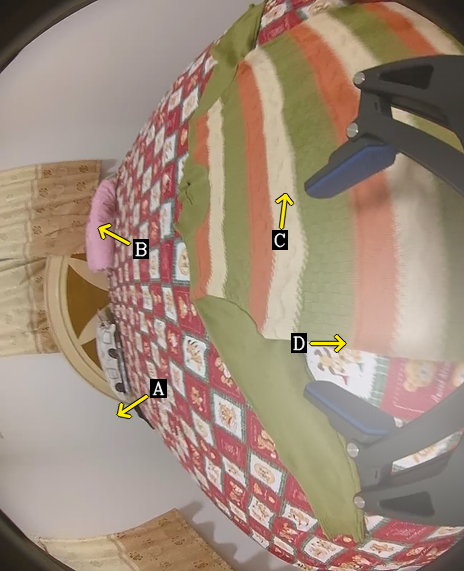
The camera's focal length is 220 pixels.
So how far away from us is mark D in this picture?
Approx. 161 mm.
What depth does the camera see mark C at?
Approx. 195 mm.
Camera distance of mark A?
Approx. 1517 mm.
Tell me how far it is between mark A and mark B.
Approx. 1588 mm.
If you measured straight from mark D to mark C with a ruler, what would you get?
Approx. 146 mm.
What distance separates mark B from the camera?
Approx. 982 mm.
